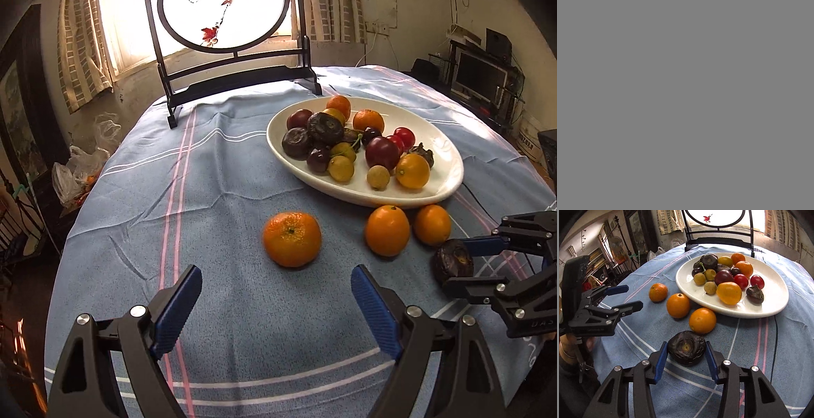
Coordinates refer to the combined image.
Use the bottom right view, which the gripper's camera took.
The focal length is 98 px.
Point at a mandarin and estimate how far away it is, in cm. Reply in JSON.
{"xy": [658, 292], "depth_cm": 18.8}
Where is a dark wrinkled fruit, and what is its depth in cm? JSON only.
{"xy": [686, 350], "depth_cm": 10.9}
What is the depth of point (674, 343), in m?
0.116
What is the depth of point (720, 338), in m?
0.128
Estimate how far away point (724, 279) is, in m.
0.155
